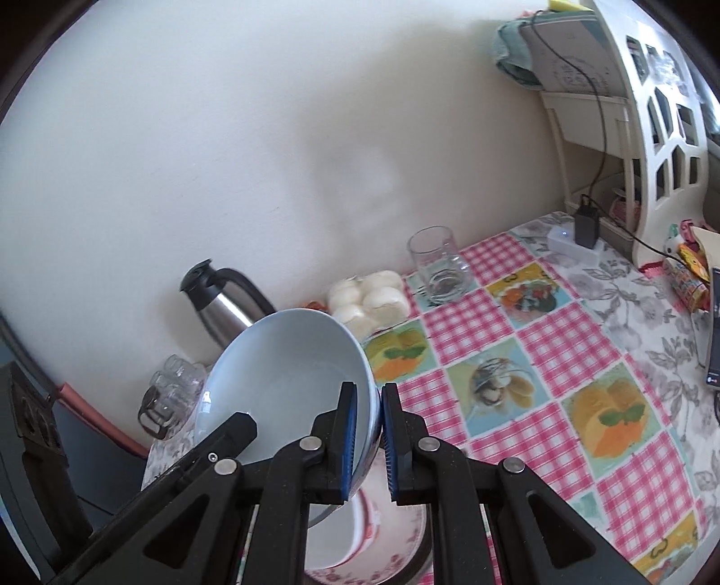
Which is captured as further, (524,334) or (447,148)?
(447,148)

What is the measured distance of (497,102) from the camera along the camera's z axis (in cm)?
38.9

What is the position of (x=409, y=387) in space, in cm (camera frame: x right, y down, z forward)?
(6.5, 10.5, 39.8)

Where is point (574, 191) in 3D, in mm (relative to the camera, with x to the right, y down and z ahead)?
(509, -306, 477)

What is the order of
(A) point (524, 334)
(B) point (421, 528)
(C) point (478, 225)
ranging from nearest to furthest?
(B) point (421, 528) < (A) point (524, 334) < (C) point (478, 225)

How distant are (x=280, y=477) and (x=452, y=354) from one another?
0.371 m

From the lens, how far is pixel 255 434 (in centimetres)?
14.8

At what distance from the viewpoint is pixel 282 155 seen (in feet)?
1.458

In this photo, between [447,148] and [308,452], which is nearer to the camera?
[308,452]

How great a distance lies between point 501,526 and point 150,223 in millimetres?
738

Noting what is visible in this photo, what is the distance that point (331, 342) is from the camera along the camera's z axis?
0.148m

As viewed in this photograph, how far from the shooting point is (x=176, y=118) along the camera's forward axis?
1.146 feet

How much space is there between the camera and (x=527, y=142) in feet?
1.446

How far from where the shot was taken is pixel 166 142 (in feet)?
1.232

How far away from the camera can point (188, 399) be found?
0.612 metres

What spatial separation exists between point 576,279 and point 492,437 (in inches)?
11.86

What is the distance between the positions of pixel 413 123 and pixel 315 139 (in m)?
0.189
